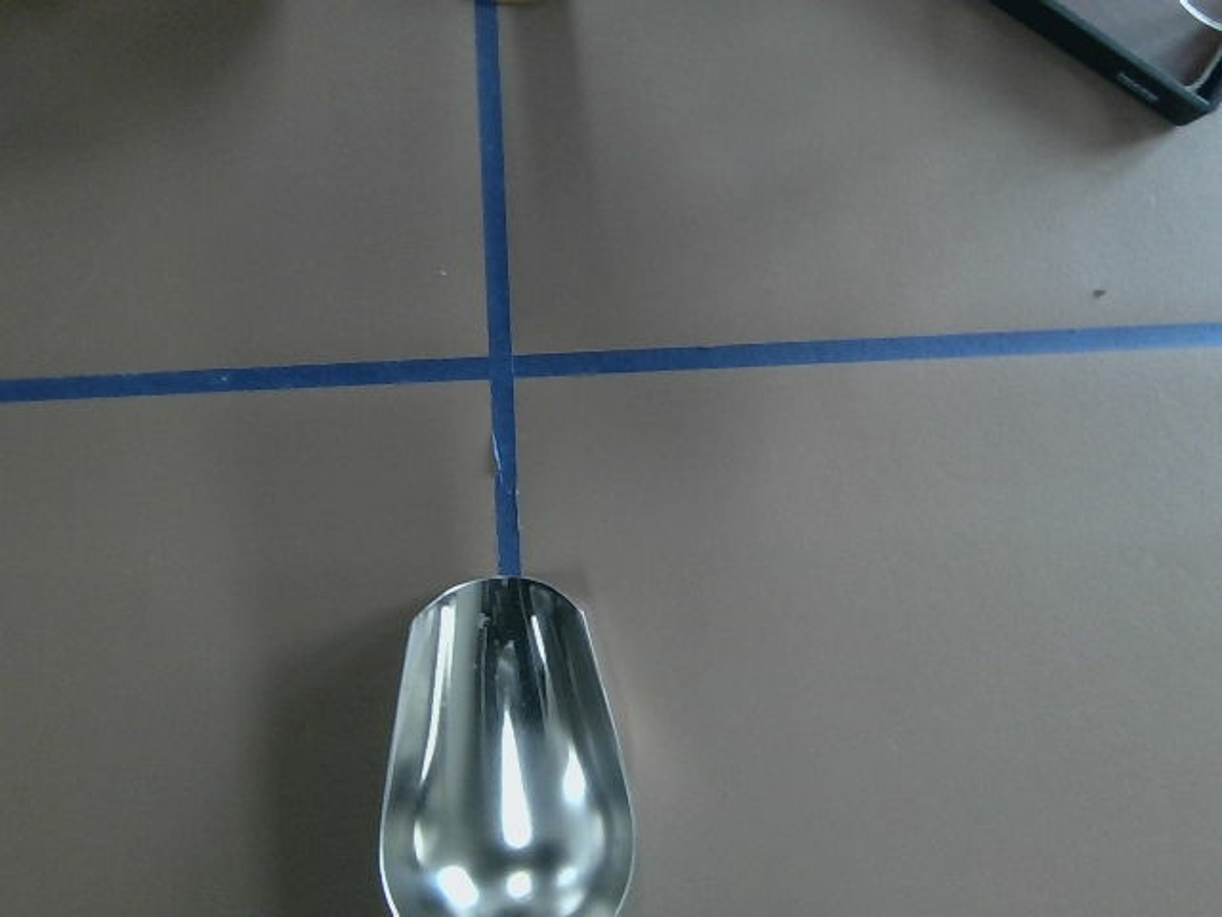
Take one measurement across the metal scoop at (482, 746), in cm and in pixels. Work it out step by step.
Physical span ≈ 9.0 cm
Endpoints: (392, 746), (617, 746)
Span in the image = 617 - 392 = 225 px
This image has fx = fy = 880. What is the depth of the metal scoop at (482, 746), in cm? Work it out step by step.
Depth = focal length × physical span / span in the image = 880 × 9.0 / 225 = 35.2 cm
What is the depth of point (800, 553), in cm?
37.9
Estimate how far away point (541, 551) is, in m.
0.378
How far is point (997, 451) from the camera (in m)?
0.380
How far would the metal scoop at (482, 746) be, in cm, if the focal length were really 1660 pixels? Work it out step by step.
Depth = focal length × physical span / span in the image = 1660 × 9.0 / 225 = 66.4 cm
